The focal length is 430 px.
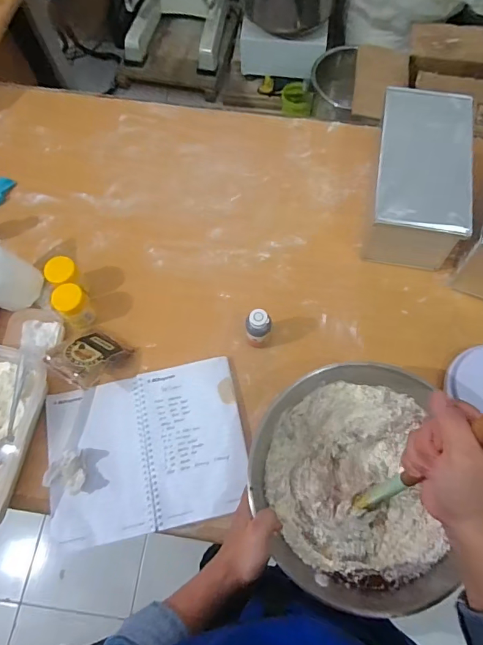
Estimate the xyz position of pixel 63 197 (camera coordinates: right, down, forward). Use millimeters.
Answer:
(-311, -218, 773)

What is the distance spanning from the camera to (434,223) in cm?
56.4

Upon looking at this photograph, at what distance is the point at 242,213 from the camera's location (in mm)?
735

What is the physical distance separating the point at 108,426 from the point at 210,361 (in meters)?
0.169

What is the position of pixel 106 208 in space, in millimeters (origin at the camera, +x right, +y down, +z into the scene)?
(-230, -194, 750)

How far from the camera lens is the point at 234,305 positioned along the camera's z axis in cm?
66.7

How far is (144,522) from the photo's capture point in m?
0.553

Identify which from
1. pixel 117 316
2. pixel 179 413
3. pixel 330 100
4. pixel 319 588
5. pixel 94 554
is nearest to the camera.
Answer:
pixel 319 588

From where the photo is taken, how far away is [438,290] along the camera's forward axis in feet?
2.160

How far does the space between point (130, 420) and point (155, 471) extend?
0.261 feet

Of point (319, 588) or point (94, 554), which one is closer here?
point (319, 588)

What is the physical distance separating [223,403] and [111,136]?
540mm

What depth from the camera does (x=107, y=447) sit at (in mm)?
600

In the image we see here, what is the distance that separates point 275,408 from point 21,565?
1095 millimetres

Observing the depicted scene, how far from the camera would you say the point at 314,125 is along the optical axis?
0.810 meters

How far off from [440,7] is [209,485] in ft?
5.117

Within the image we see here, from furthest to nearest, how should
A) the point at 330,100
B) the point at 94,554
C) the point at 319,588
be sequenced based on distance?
1. the point at 330,100
2. the point at 94,554
3. the point at 319,588

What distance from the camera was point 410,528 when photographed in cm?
50.1

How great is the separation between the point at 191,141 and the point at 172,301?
31.5cm

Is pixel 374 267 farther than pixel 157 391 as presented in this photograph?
Yes

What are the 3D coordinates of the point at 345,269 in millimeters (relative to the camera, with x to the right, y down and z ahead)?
(167, -83, 682)

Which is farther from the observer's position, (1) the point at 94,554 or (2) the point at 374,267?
(1) the point at 94,554

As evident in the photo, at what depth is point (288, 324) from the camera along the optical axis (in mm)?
655
